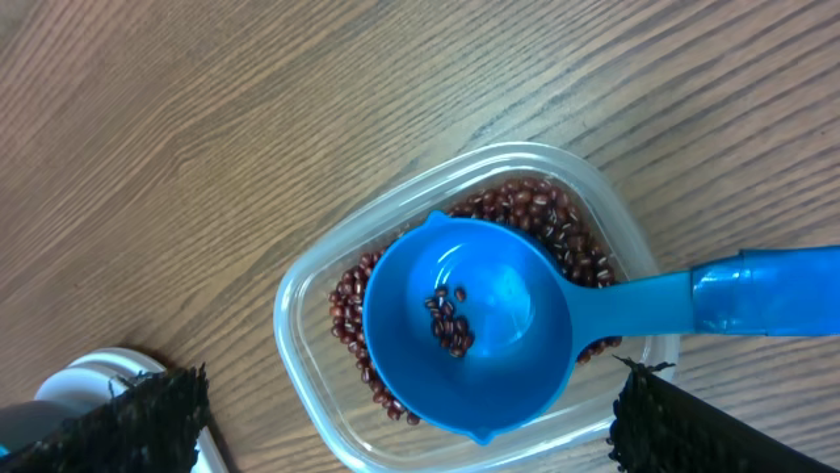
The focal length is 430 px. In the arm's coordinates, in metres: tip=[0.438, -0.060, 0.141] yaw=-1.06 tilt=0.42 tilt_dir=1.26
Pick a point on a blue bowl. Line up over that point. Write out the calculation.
Blue bowl: pixel (479, 393)
Where the gripper would land: (488, 277)
Offset right in the image: about 0.000 m
Offset up in the image: about -0.049 m
Image right, in the arm's axes = (cos(yaw), sin(yaw)) = (cos(-1.06), sin(-1.06)) = (0.489, -0.872)
Image up, in the arm's axes = (-sin(yaw), cos(yaw)) = (0.872, 0.489)
Move = offset right * image right + offset up * image up = 0.000 * (0.489, -0.872) + (-0.049) * (0.872, 0.489) = (-0.043, -0.024) m
Goal = tip + move = (0.438, -0.060) + (-0.043, -0.024) = (0.395, -0.084) m
Length of the move = sqrt((-0.043)^2 + (-0.024)^2) = 0.049 m
Lined up before the move (within 0.02 m)? 0.049 >= 0.02, so no
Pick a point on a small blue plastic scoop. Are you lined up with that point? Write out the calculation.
Small blue plastic scoop: pixel (763, 293)
Where the gripper would land: (488, 277)
Offset right in the image: about 0.091 m
Offset up in the image: about 0.013 m (as if seen from straight overhead; perspective puts the point's pixel below the landing spot)
Image right, in the arm's axes = (cos(yaw), sin(yaw)) = (cos(-1.06), sin(-1.06)) = (0.489, -0.872)
Image up, in the arm's axes = (-sin(yaw), cos(yaw)) = (0.872, 0.489)
Move = offset right * image right + offset up * image up = 0.091 * (0.489, -0.872) + 0.013 * (0.872, 0.489) = (0.056, -0.073) m
Goal = tip + move = (0.438, -0.060) + (0.056, -0.073) = (0.494, -0.133) m
Length of the move = sqrt(0.056^2 + (-0.073)^2) = 0.092 m
Lined up (within 0.02 m)? 0.092 >= 0.02, so no
